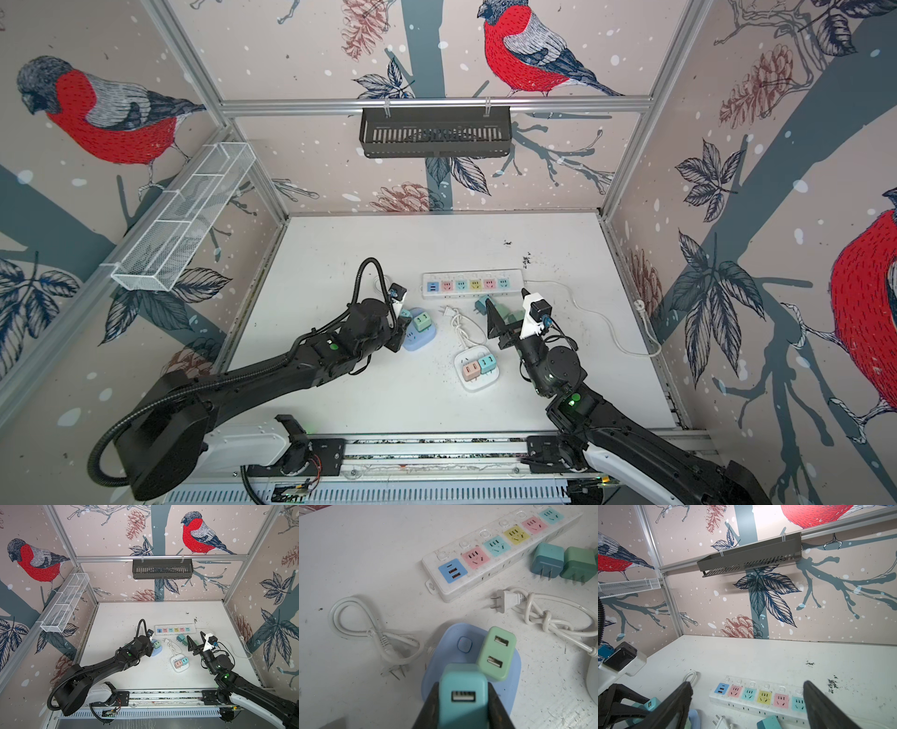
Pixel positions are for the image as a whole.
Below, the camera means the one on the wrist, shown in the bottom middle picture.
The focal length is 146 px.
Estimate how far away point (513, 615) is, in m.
0.219
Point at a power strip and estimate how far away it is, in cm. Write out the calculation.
Location: (500, 547)
Opposite edges: (489, 523), (513, 564)
Apparent size = sqrt((513 - 489)^2 + (564 - 523)^2) = 48 px
Physical size: about 8.0 cm
Distance from the camera = focal length * physical size / apparent size = 146 * 8.0 / 48 = 24.3 cm
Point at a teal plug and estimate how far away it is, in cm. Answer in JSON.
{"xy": [462, 715], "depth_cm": 7.3}
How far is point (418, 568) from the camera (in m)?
0.259
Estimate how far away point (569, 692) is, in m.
0.177
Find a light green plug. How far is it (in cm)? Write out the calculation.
Location: (496, 653)
Opposite edges: (481, 649), (511, 659)
Apparent size = sqrt((511 - 481)^2 + (659 - 649)^2) = 32 px
Physical size: about 2.7 cm
Distance from the camera = focal length * physical size / apparent size = 146 * 2.7 / 32 = 12.3 cm
